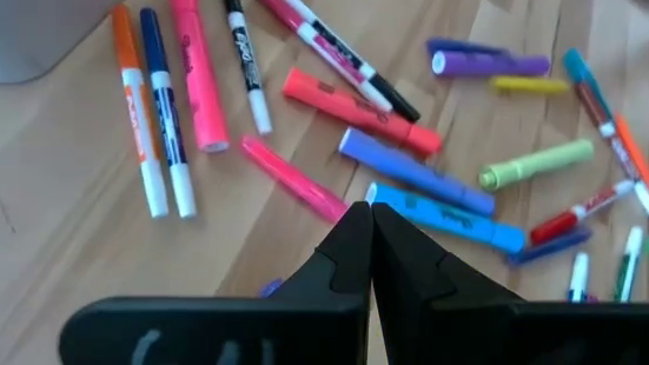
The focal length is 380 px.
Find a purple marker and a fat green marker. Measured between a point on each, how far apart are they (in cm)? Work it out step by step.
Purple marker: at (383, 158), depth ≈ 25.7 cm
Fat green marker: at (511, 171), depth ≈ 28.9 cm
Gap in the image plane ≈ 10.2 cm
Depth gap = 28.9 - 25.7 = 3.2 cm
Straight-line distance = sqrt(gap in the image plane^2 + depth gap^2) = sqrt(10.2^2 + 3.2^2) = 10.7 cm
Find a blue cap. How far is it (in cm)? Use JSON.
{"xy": [156, 59], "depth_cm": 23.2}
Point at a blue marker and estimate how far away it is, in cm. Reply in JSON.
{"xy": [147, 17], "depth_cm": 24.0}
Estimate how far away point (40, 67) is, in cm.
20.9
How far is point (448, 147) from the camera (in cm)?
29.6
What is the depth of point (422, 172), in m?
0.261
